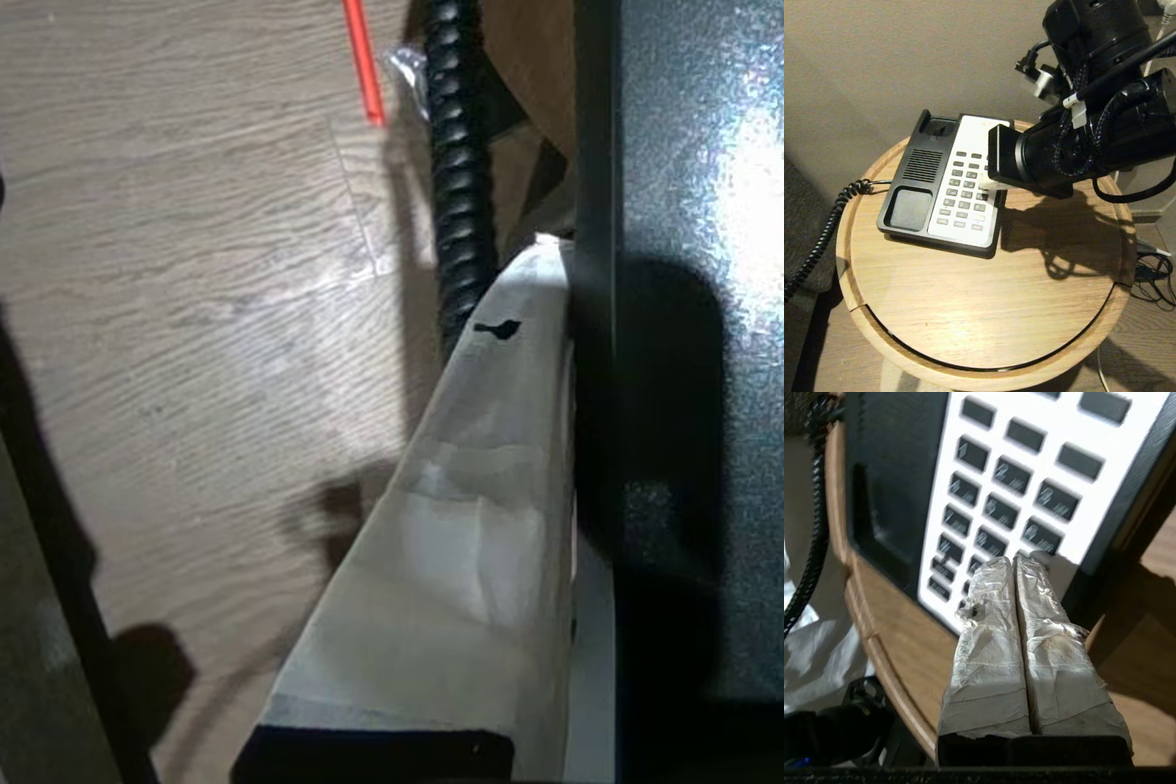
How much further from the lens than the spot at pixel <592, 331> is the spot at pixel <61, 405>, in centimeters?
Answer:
The spot at pixel <61, 405> is farther by 76.2 cm.
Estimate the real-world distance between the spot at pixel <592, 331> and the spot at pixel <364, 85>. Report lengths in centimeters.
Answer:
Roughly 80.1 cm.
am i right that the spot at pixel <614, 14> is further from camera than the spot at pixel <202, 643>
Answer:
No.
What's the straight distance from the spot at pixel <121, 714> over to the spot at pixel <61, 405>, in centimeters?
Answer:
About 22.9 cm, straight-line.
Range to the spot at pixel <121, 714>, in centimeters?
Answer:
Close to 86.1 cm.
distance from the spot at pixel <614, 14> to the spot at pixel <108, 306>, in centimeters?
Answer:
My estimate is 79.5 cm.
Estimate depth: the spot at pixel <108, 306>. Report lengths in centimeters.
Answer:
85.9 cm from the camera.
